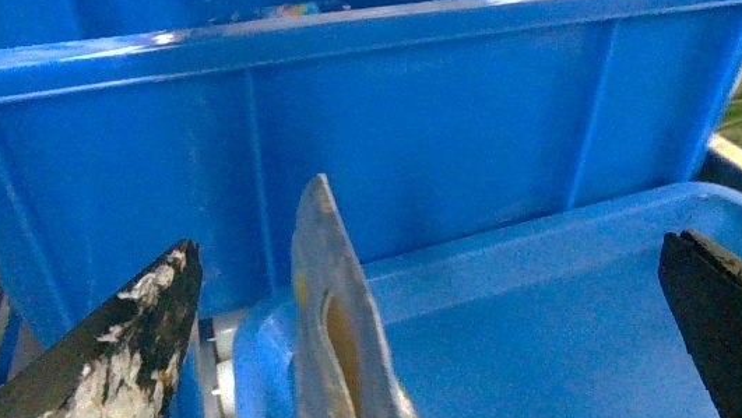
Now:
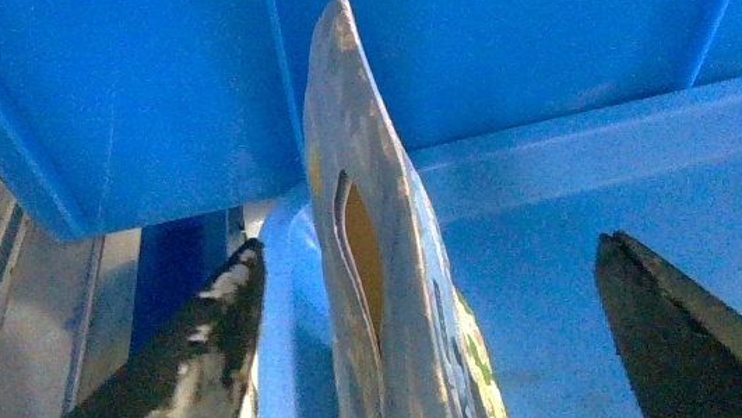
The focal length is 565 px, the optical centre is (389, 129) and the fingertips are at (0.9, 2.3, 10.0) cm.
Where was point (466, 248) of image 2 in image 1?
[404, 344]
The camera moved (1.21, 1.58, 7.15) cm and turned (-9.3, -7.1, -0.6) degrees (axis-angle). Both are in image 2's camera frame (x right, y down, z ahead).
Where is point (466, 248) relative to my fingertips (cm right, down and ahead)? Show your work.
Match in image 1: (404, 344)
Lens distortion: small
With the camera's turn undone = (404, 344) rotated by (9.3, 7.1, 0.6) degrees = (471, 246)
Parallax in x = 471 − 466 = 5 px, too small to triangulate
Estimated depth ≈ 25.1 cm
Right of the camera = (x − centre x) × depth ÷ focal length = (466 − 389) × 25.1 ÷ 565 = 3.4 cm
Down from the camera = (y − centre y) × depth ÷ focal length = (248 − 129) × 25.1 ÷ 565 = 5.3 cm
From the fingertips = (right, down, depth) − fingertips = (3.4, 5.3, 25.1) − (0.9, 2.3, 10.0) = (2.5, 3.0, 15.1) cm
Would closing now pinch that exact spot? no
